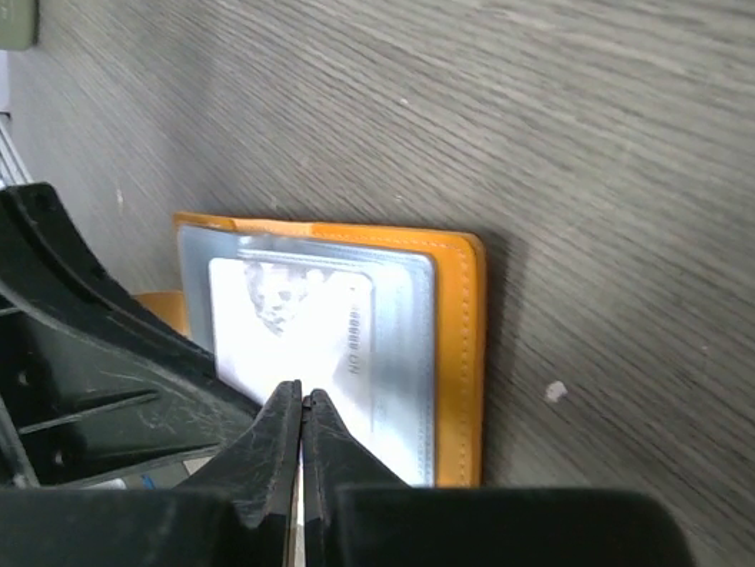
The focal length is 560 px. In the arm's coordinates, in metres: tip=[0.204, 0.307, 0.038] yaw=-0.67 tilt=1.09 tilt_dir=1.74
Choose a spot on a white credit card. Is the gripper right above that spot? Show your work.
White credit card: pixel (288, 321)
Where the gripper would land: (375, 378)
Gap right in the image ≈ -0.014 m
Gap up in the image ≈ 0.017 m
Image right, in the arm's axes = (cos(yaw), sin(yaw)) = (cos(-0.67), sin(-0.67)) = (0.784, -0.621)
Image up, in the arm's axes = (-sin(yaw), cos(yaw)) = (0.621, 0.784)
Move = gap right × image right + gap up × image up = -0.014 × (0.784, -0.621) + 0.017 × (0.621, 0.784) = (0.000, 0.022) m
New position = tip + move = (0.204, 0.307) + (0.000, 0.022) = (0.204, 0.329) m
Distance to move = √(0.000² + 0.022²) = 0.022 m
Lined up (within 0.02 m)? 0.022 ≥ 0.02, so no
